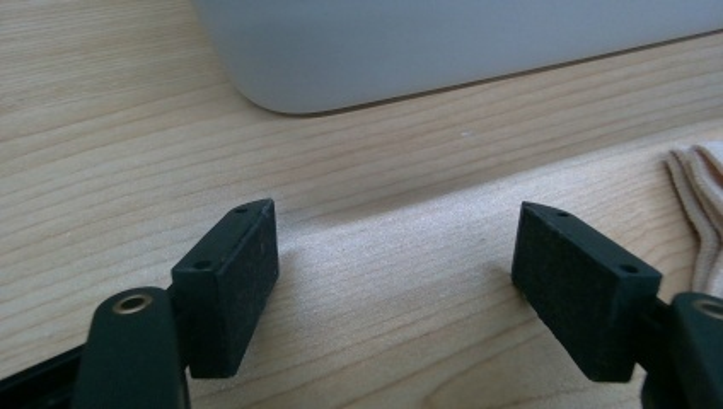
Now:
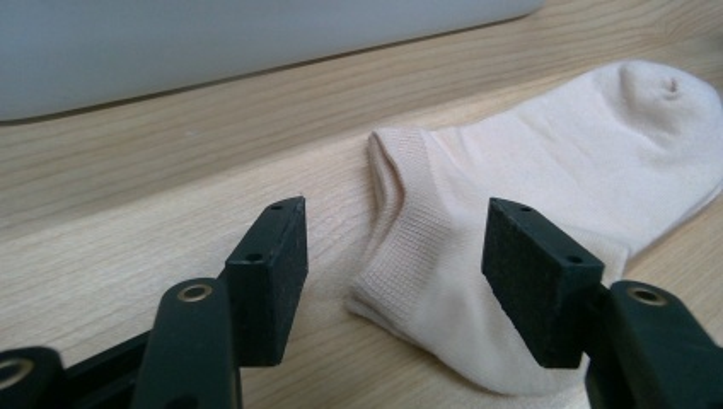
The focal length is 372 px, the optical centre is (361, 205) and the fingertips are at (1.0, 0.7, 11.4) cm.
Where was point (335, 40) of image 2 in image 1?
[614, 37]
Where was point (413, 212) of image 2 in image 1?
out of view
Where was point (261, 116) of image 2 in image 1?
[534, 120]
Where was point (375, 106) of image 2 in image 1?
[661, 114]
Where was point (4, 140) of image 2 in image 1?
[302, 132]
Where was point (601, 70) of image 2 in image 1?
out of view
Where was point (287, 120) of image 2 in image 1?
[562, 126]
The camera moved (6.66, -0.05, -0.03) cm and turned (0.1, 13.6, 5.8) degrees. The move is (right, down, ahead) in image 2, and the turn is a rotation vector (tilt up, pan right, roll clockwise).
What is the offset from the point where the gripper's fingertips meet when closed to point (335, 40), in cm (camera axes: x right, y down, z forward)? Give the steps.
In image 1: (614, 37)
Lens distortion: small
Corrected for the turn = (614, 37) rotated by (-0.1, -13.6, -5.8) degrees = (486, 39)
Parallax in x = 486 − 335 = 151 px
Pixels from centre = 486 − 361 = 125 px
Depth = (focal length × move right − pixels from centre × move ahead) / parallax = (372 × 6.66 − 125 × (-0.03)) / 151 = (2477.52 − (-3.75)) / 151 = 2481.27 / 151 = 16.4 cm
Right of the camera = (x − centre x) × depth / focal length = (335 − 361) × 16.4 / 372 = -1.1 cm
Down from the camera = (y − centre y) × depth / focal length = (40 − 205) × 16.4 / 372 = -7.3 cm
Offset = (right, down, depth) − fingertips = (-1.1, -7.3, 16.4) − (1.0, 0.7, 11.4) = (-2.1, -8.0, 5.0) cm
If I closed now, would that point be between the fingertips? no
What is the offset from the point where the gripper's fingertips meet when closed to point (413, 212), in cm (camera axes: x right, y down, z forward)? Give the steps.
In image 1: out of view, so can't triangulate
Depth ≈ 12.0 cm
Right of the camera = (x − centre x) × depth / focal length = (413 − 361) × 12.0 / 372 = 1.7 cm
Down from the camera = (y − centre y) × depth / focal length = (212 − 205) × 12.0 / 372 = 0.2 cm
Offset = (right, down, depth) − fingertips = (1.7, 0.2, 12.0) − (1.0, 0.7, 11.4) = (0.7, -0.5, 0.6) cm
If I closed now, would that point be between the fingertips? maybe
